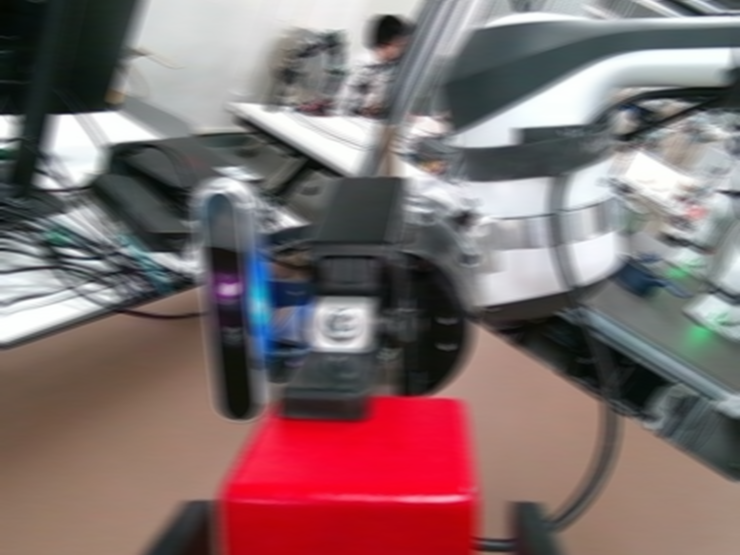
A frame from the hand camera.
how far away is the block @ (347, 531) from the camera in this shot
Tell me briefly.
About 13.7 centimeters.
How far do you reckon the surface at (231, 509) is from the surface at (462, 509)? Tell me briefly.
Best guess: 4.9 centimeters.
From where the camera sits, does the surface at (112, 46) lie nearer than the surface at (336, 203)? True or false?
False.
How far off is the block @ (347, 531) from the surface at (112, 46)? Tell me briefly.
approx 110.6 centimeters
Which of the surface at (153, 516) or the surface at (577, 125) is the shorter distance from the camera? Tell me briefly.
The surface at (577, 125), by the look of it.
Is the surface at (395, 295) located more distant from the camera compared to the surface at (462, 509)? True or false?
True.
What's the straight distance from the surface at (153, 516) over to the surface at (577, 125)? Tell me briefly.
Roughly 47.2 centimeters in a straight line.
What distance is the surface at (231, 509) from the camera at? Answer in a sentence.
The surface at (231, 509) sits about 13.6 centimeters away.
